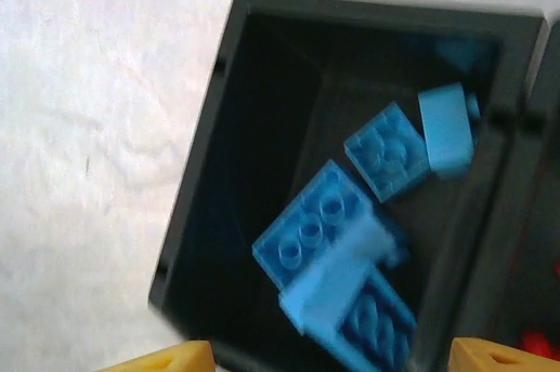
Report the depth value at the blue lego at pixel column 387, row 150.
The depth is 20.6 cm.
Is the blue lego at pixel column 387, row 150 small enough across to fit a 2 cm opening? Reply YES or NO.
NO
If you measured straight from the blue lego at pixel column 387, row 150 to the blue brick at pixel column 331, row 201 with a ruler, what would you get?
Roughly 3.7 cm.
